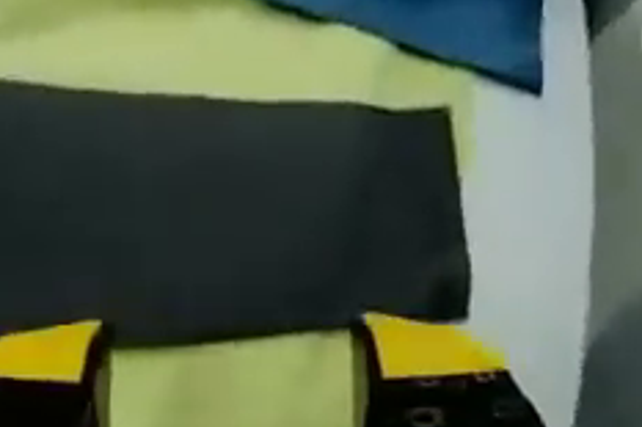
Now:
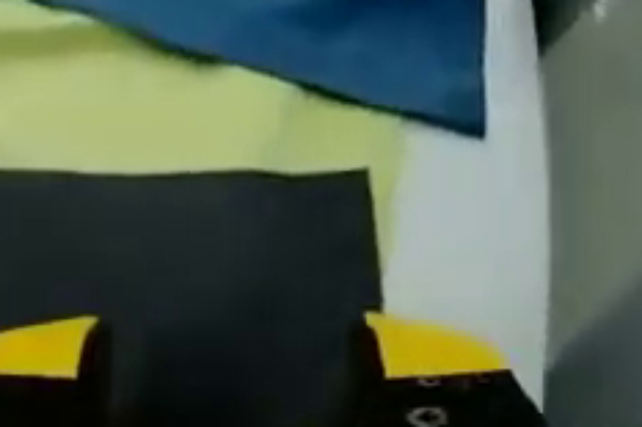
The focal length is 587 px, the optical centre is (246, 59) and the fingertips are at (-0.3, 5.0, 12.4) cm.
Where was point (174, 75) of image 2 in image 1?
[290, 29]
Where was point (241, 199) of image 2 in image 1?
[346, 125]
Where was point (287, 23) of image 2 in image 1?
out of view
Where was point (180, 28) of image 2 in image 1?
out of view
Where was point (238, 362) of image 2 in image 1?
[347, 248]
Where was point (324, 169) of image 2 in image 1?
[415, 106]
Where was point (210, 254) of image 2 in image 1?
[325, 164]
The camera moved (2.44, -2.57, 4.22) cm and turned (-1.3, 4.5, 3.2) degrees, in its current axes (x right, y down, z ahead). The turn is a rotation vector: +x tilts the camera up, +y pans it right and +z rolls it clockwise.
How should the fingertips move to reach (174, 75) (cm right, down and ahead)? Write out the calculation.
Same point in image 1: (290, 29)
Lens distortion: small
Corrected for the turn = (290, 29) rotated by (1.3, -4.5, -3.2) degrees = (242, 15)
Disparity in x = 242 - 174 = 68 px
Pixels from centre = 242 - 246 = -4 px
Depth = (focal length × move right - pixels from centre × move ahead) / disparity = (587 × 2.44 - (-4) × 4.22) / 68 = (1432.28 - (-16.88)) / 68 = 1449.16 / 68 = 21.3 cm
Right of the camera = (x - centre x) × depth / focal length = (174 - 246) × 21.3 / 587 = -2.6 cm
Down from the camera = (y - centre y) × depth / focal length = (75 - 59) × 21.3 / 587 = 0.6 cm
Offset = (right, down, depth) - fingertips = (-2.6, 0.6, 21.3) - (-0.3, 5.0, 12.4) = (-2.3, -4.4, 8.9) cm
Between the fingers? no
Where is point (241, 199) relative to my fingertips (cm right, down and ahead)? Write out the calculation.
Same point in image 1: (346, 125)
Lens distortion: small
Corrected for the turn = (346, 125) rotated by (1.3, -4.5, -3.2) degrees = (302, 107)
Disparity in y = 107 - 199 = -92 px
Pixels from centre = 107 - 59 = 48 px
Depth = (focal length × move down - pixels from centre × move ahead) / disparity = (587 × (-2.57) - 48 × 4.22) / (-92) = (-1508.59 - 202.56) / (-92) = -1711.15 / (-92) = 18.6 cm
Right of the camera = (x - centre x) × depth / focal length = (241 - 246) × 18.6 / 587 = -0.2 cm
Down from the camera = (y - centre y) × depth / focal length = (199 - 59) × 18.6 / 587 = 4.4 cm
Offset = (right, down, depth) - fingertips = (-0.2, 4.4, 18.6) - (-0.3, 5.0, 12.4) = (0.1, -0.6, 6.2) cm
Between the fingers? no
